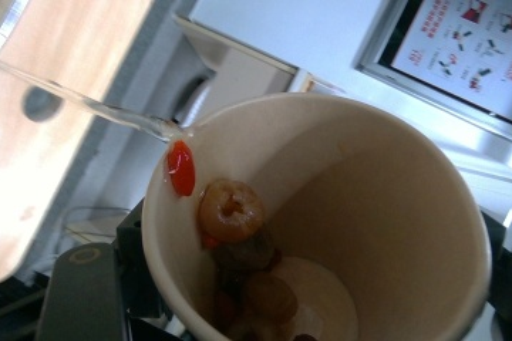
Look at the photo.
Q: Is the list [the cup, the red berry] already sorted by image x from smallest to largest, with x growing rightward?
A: No.
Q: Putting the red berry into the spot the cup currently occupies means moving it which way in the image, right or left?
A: Right.
